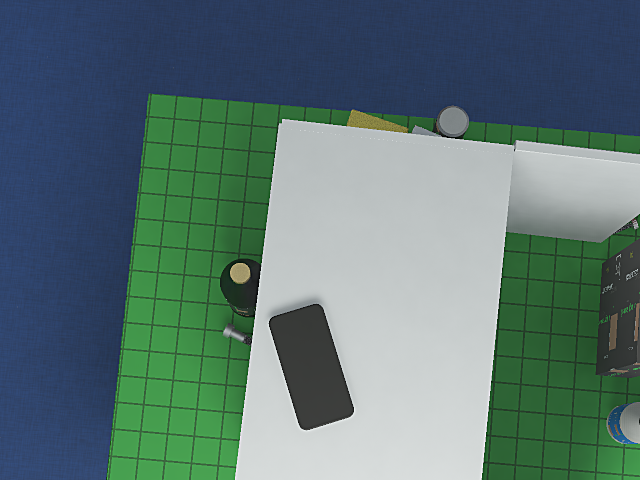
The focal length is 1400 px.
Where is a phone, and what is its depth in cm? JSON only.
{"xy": [311, 367], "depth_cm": 175.3}
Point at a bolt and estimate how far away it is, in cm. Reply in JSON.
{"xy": [236, 334], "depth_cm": 236.3}
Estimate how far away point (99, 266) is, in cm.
308.7
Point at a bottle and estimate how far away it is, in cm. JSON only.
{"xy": [241, 286], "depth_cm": 213.9}
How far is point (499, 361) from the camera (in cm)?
237.8
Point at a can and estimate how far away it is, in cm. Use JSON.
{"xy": [451, 123], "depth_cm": 230.3}
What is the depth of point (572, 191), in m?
2.015
